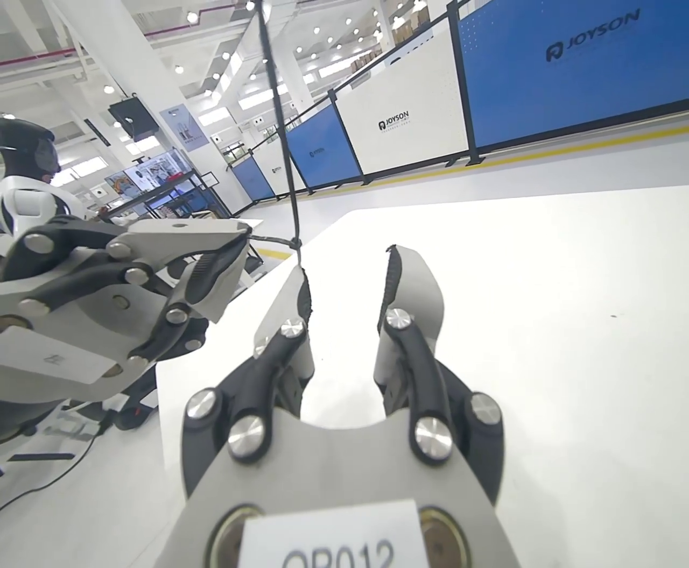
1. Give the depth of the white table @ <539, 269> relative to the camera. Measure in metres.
approx. 0.272 metres
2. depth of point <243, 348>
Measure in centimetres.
approx. 39.6 centimetres
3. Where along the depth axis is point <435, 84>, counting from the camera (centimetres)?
approx. 172.8 centimetres
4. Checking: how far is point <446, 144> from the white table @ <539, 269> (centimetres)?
approx. 201.7 centimetres
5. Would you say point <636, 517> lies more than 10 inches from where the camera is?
no
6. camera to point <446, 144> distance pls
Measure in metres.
approx. 1.955 metres
